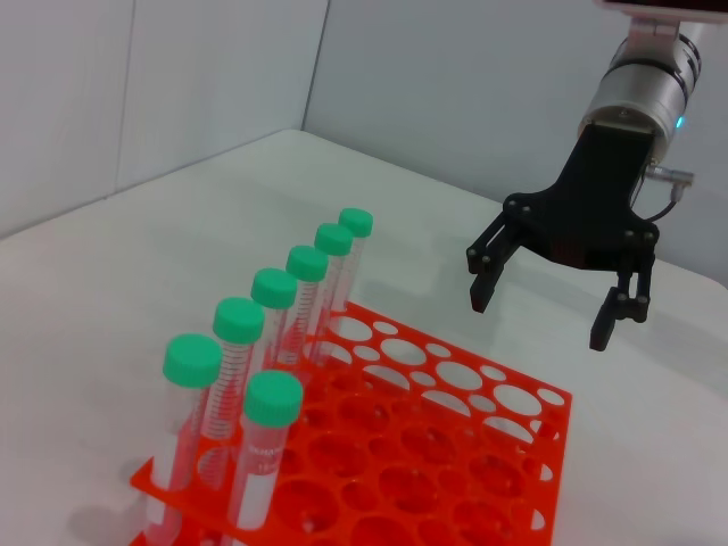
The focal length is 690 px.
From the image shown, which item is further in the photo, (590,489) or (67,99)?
(67,99)

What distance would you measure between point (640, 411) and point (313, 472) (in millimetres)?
329

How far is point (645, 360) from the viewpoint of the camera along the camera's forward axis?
61.8 centimetres

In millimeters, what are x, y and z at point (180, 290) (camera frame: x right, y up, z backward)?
(-132, -11, -519)

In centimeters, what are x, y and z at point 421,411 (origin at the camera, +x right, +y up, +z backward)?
(3.6, -7.4, -37.9)

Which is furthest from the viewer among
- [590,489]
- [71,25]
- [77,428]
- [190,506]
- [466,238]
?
[466,238]

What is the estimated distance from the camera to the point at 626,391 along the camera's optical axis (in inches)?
22.03

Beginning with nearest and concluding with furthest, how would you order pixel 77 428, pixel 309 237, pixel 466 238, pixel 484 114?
pixel 77 428, pixel 309 237, pixel 466 238, pixel 484 114

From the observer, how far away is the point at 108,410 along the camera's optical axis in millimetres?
394

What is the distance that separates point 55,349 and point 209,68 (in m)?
0.37

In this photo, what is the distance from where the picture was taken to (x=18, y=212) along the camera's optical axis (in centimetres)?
53.0

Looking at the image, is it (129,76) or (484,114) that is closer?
(129,76)

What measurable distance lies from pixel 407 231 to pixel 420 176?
0.634 feet

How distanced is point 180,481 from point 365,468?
0.09 meters

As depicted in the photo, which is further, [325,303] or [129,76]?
[129,76]

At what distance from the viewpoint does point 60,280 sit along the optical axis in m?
0.49

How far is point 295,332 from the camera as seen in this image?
37.0cm

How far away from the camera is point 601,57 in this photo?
31.87 inches

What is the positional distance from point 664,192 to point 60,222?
0.67 metres

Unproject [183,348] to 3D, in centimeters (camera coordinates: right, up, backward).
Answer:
(-6.5, -2.7, -26.0)

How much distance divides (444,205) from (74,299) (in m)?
0.47

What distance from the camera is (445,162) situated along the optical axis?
918 millimetres

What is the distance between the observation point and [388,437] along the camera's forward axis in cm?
34.8
